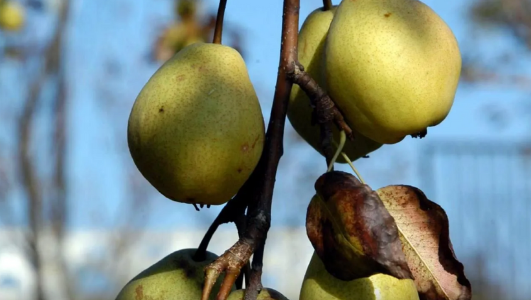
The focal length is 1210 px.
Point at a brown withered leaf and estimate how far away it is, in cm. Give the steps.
Pixel: (354, 229)
Edges: (317, 179), (399, 278)
Apparent size = sqrt((399 - 317)^2 + (278 - 179)^2) = 129 px
Actual size: about 6.2 cm
Depth = focal length * actual size / apparent size = 1210 * 6.2 / 129 = 58.2 cm
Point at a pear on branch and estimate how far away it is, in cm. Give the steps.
Pixel: (197, 125)
Edges: (186, 201), (210, 44)
Apparent size = sqrt((210 - 186)^2 + (201 - 44)^2) = 159 px
Actual size: about 8.2 cm
Depth = focal length * actual size / apparent size = 1210 * 8.2 / 159 = 62.4 cm
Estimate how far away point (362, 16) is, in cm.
65.5
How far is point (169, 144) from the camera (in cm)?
62.2
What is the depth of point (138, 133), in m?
0.64
